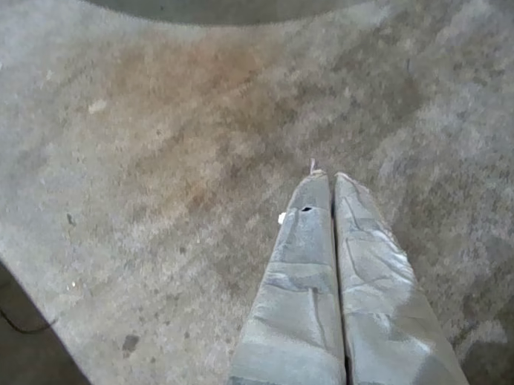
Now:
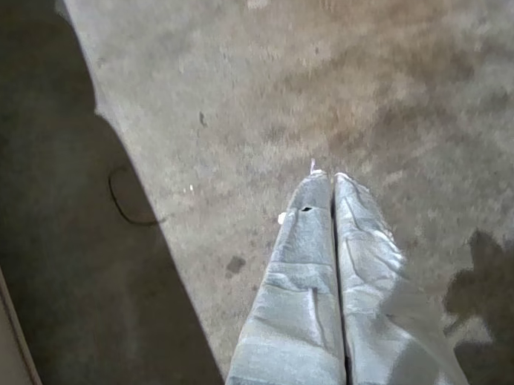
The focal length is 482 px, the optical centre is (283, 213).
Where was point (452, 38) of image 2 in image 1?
[271, 90]
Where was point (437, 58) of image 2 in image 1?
[263, 110]
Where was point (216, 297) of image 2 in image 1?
[119, 380]
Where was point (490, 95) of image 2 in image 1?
[316, 127]
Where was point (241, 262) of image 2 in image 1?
[135, 340]
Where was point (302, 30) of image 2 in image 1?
[141, 119]
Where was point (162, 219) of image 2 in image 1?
[53, 321]
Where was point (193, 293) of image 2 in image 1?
[97, 382]
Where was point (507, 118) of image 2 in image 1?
[336, 143]
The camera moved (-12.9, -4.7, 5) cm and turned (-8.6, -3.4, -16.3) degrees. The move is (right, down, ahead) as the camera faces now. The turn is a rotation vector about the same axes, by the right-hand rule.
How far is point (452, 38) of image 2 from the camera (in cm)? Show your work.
Match in image 1: (271, 90)
Lens distortion: small
Without the rotation = (271, 90) rotated by (8.6, 3.4, 16.3) degrees = (347, 16)
Parallax in x = 347 − 452 = -105 px
Pixels from centre = 347 − 283 = 64 px
Depth = (focal length × move right − pixels from centre × move ahead) ÷ parallax = (482 × (-12.9) − 64 × 5) ÷ (-105) = (-6217.8 − 320) ÷ (-105) = -6537.8 ÷ (-105) = 62.3 cm
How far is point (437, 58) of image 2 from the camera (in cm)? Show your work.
Match in image 1: (263, 110)
Lens distortion: small
Without the rotation = (263, 110) rotated by (8.6, 3.4, 16.3) degrees = (333, 35)
Parallax in x = 333 − 437 = -104 px
Pixels from centre = 333 − 283 = 50 px
Depth = (focal length × move right − pixels from centre × move ahead) ÷ parallax = (482 × (-12.9) − 50 × 5) ÷ (-104) = (-6217.8 − 250) ÷ (-104) = -6467.8 ÷ (-104) = 62.2 cm
